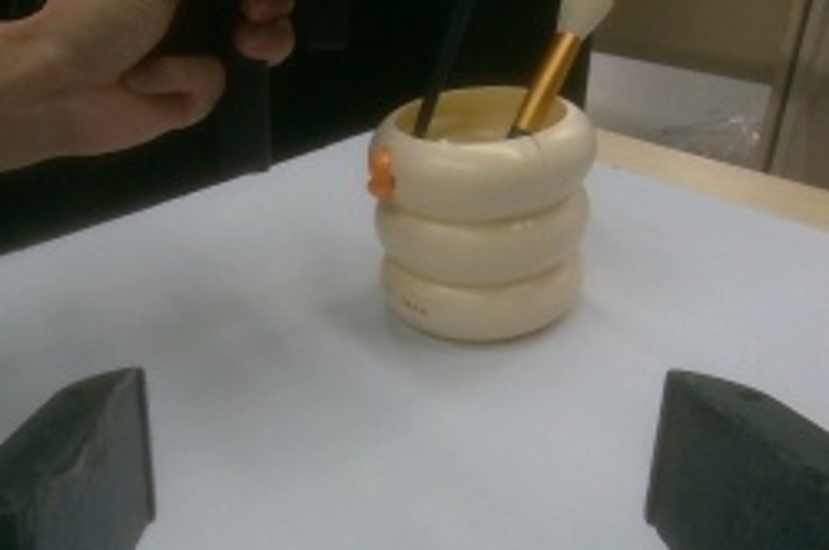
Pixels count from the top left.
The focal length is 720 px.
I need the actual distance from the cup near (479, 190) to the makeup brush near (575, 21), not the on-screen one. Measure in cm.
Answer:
9.8 centimetres
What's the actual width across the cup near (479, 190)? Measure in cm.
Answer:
I'd put it at 9.7 centimetres.
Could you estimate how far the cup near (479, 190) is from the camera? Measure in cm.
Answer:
It's 30.4 centimetres away.
